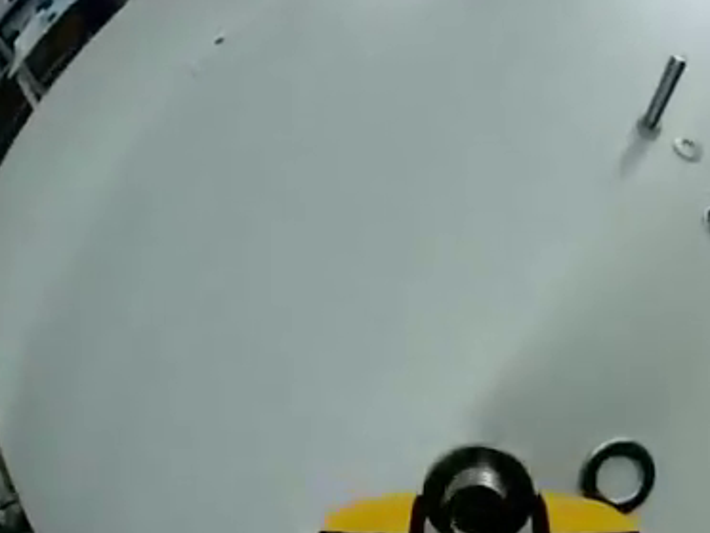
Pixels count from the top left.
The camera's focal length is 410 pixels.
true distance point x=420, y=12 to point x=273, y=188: 182 millimetres
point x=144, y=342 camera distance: 234 millimetres
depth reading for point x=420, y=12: 274 millimetres
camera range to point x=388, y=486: 159 millimetres
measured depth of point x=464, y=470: 112 millimetres
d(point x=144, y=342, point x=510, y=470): 226 millimetres
